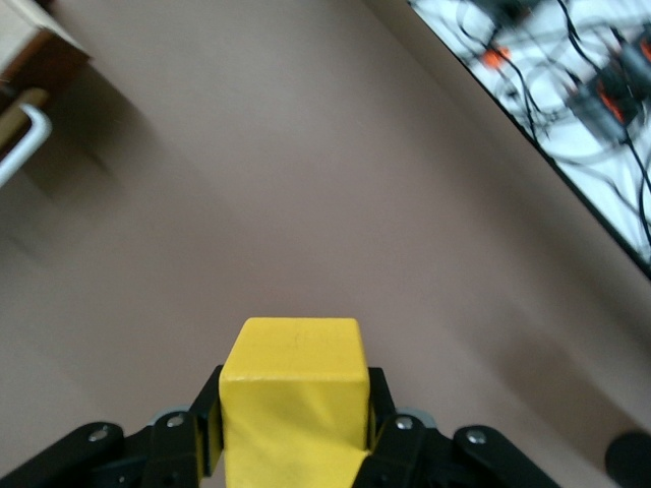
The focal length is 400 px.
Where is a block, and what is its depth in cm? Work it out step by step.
Location: (295, 386)
Edges: (221, 403), (368, 403)
Size in the image = 368 - 221 = 147 px
Real size ≈ 4.7 cm
Depth = focal length * real size / size in the image = 400 * 4.7 / 147 = 12.8 cm
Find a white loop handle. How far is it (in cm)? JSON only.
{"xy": [39, 131], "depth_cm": 42.1}
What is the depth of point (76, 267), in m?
0.577
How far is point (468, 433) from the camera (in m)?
0.109
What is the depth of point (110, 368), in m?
0.589
